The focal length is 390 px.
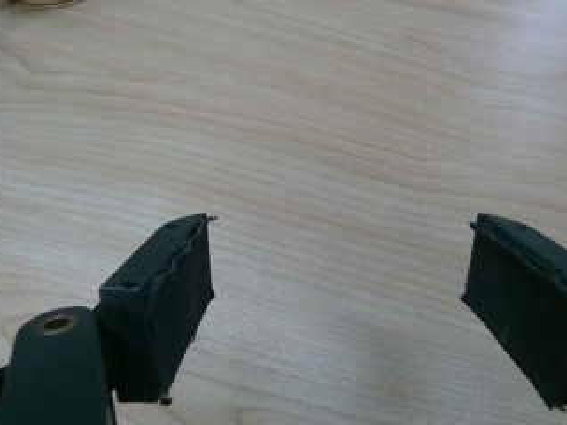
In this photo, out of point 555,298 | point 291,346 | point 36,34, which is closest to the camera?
point 555,298

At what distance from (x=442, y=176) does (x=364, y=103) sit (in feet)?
0.189

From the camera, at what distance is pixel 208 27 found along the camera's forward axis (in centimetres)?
23.9

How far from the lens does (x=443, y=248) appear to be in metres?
0.153

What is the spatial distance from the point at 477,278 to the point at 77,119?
0.635 ft

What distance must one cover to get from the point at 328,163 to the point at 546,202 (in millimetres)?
99

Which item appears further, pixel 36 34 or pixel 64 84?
pixel 36 34

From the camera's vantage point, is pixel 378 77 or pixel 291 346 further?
pixel 378 77

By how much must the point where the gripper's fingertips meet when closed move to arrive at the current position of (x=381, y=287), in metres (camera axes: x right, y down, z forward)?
(0.022, 0.022, 0.033)

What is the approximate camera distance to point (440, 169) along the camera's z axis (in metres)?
0.176

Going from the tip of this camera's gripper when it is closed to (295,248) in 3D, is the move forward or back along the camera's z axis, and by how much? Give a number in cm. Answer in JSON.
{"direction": "forward", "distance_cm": 4.3}

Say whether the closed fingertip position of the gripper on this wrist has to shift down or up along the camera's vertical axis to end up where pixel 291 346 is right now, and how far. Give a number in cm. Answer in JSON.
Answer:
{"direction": "down", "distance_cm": 4.0}

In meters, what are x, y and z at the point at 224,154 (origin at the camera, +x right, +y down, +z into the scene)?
(-0.027, -0.027, 0.182)

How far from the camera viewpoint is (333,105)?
0.200 m

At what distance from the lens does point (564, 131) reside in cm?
18.8

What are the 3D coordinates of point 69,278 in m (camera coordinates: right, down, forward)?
(-0.081, 0.025, 0.150)

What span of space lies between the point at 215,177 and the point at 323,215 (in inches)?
2.03

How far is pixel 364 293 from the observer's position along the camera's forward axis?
0.472 ft

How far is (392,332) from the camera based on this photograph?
0.446 feet

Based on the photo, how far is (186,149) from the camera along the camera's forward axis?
0.185 meters

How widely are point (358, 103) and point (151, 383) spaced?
0.169m

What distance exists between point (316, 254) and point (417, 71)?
131 millimetres

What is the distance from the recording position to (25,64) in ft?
0.723

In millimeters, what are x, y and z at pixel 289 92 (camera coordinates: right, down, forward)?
(4, -64, 206)

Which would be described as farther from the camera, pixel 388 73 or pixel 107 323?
pixel 388 73

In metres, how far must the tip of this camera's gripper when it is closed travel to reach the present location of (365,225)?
0.052

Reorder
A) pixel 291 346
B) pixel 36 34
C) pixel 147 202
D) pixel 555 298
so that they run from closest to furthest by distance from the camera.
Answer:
1. pixel 555 298
2. pixel 291 346
3. pixel 147 202
4. pixel 36 34
